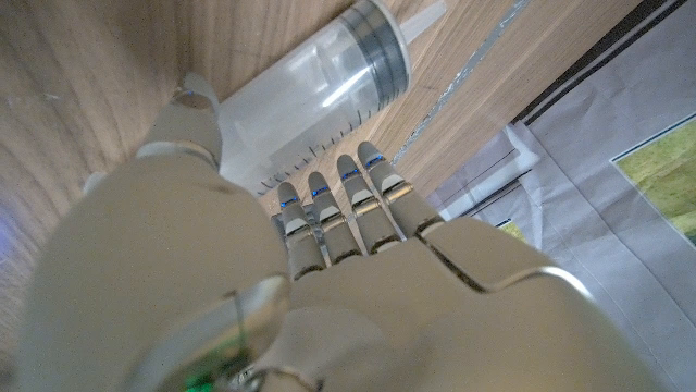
The distance between the camera and the spot at pixel [619, 209] comes out to 13 in.
The distance between the camera and the spot at pixel [552, 203] comes out to 16 in.
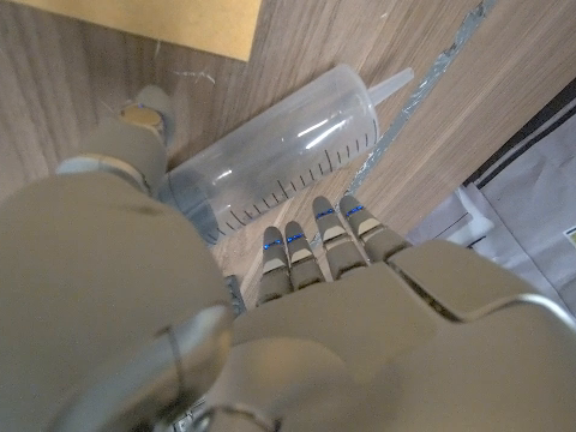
The distance between the camera and the spot at pixel [217, 58] comes out to 5 in.
The distance between the camera and the spot at pixel [431, 222] comes out to 19 in.
